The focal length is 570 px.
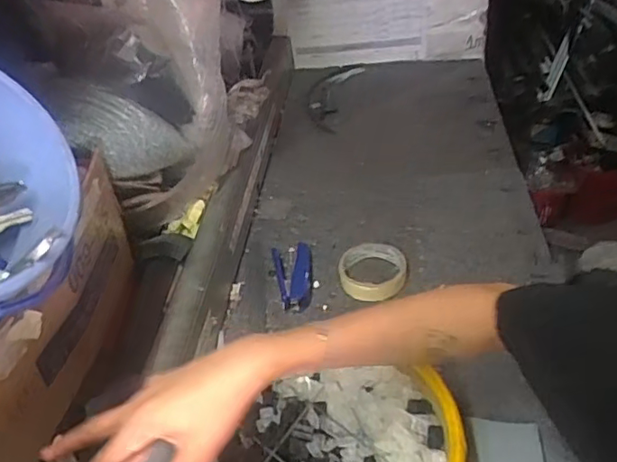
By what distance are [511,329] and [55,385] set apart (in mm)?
394

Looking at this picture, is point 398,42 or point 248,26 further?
point 398,42

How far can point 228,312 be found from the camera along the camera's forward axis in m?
0.722

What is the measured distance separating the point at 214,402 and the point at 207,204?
16.69 inches

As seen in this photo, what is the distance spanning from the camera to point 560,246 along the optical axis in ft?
6.711

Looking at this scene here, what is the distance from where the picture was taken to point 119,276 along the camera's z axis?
0.650m

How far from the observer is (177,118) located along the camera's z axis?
72.3cm

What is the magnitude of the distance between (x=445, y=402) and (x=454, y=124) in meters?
0.650

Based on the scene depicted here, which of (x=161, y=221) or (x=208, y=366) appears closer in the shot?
(x=208, y=366)

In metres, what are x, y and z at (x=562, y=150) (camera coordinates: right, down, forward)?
(0.978, -0.311, 2.198)

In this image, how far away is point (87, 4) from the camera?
0.667m

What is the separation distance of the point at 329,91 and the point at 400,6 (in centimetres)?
22.9

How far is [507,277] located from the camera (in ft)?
2.510

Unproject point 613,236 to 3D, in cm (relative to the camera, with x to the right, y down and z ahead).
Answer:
(110.2, 2.1, 206.1)

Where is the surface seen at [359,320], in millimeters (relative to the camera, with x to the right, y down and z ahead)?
(37, 66, 418)

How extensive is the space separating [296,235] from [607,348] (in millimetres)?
546

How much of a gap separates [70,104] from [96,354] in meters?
0.287

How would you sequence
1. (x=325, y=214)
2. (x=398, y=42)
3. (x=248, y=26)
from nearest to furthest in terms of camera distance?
1. (x=325, y=214)
2. (x=248, y=26)
3. (x=398, y=42)

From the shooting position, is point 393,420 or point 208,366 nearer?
point 208,366

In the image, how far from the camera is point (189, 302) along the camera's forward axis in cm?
62.2

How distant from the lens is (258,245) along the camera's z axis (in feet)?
2.739

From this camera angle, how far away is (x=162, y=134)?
70.7cm

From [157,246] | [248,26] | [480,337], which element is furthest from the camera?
[248,26]
